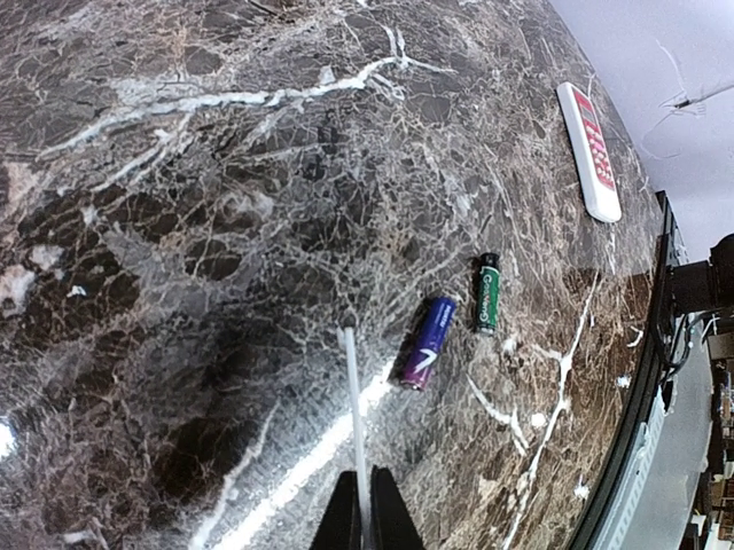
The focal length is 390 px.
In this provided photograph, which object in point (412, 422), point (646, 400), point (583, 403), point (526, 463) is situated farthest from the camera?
point (646, 400)

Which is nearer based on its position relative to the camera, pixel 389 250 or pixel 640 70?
pixel 389 250

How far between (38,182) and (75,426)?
0.080 m

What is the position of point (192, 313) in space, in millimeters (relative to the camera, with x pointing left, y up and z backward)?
(55, -12, -122)

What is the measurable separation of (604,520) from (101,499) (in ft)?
1.206

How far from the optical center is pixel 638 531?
0.957 feet

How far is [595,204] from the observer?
0.283 meters

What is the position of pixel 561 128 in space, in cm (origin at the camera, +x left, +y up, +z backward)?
(-17.9, 13.0, -29.8)

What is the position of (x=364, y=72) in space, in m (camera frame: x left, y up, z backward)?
(-0.003, 0.104, -0.182)

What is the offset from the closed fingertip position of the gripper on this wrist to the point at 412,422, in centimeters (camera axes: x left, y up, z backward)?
(-2.1, -0.9, -6.9)

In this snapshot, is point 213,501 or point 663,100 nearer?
point 213,501

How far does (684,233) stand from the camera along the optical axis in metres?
0.524

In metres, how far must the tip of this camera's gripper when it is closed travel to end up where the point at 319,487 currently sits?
0.051

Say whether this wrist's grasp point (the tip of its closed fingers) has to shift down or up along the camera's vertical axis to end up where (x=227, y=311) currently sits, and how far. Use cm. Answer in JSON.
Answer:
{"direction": "up", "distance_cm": 4.2}

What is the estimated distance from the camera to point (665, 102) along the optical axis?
0.428 meters

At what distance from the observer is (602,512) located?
0.250 meters

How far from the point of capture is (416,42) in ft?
0.692

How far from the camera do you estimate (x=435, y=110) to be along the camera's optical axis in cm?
20.6

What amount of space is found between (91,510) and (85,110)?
137 mm

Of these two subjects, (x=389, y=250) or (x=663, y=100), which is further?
(x=663, y=100)

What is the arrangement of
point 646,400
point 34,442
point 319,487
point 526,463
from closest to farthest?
1. point 34,442
2. point 319,487
3. point 526,463
4. point 646,400

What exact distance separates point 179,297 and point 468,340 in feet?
0.438

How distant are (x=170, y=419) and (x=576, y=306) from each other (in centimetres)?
26.2

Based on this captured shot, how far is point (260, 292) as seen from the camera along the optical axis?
0.448 ft

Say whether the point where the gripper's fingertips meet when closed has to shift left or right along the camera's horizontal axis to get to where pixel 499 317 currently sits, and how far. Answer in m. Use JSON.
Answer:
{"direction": "right", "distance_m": 0.074}

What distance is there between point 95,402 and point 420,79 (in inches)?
8.62

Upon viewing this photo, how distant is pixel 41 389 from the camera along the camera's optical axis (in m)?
0.091
